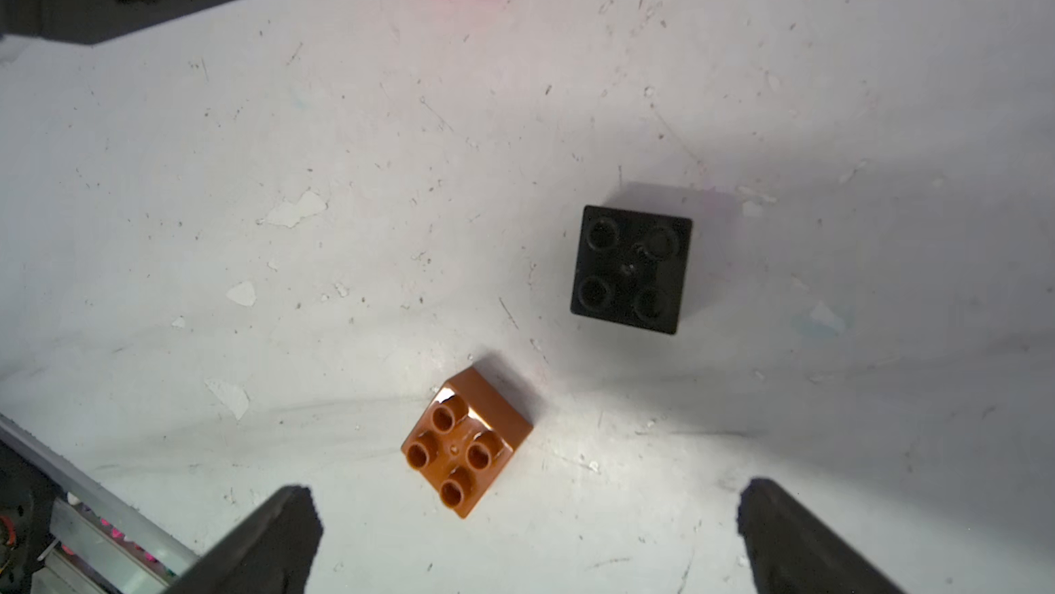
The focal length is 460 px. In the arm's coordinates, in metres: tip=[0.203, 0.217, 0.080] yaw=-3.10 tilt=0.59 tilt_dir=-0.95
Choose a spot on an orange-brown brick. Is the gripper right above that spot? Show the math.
Orange-brown brick: pixel (465, 443)
Spot straight below the gripper: (591, 410)
Error right in the picture ≈ -0.038 m
Error up in the picture ≈ -0.009 m
Picture right, in the arm's axes = (cos(yaw), sin(yaw)) = (cos(-3.10), sin(-3.10)) = (-0.999, -0.042)
Picture up, in the arm's axes = (-sin(yaw), cos(yaw)) = (0.042, -0.999)
Move = error right × picture right + error up × picture up = -0.038 × (-0.999, -0.042) + (-0.009) × (0.042, -0.999) = (0.038, 0.011) m
Target = tip + move = (0.203, 0.217) + (0.038, 0.011) = (0.241, 0.228) m
Distance to move = √(0.038² + 0.011²) = 0.040 m
Lined up (within 0.02 m)? 0.040 ≥ 0.02, so no
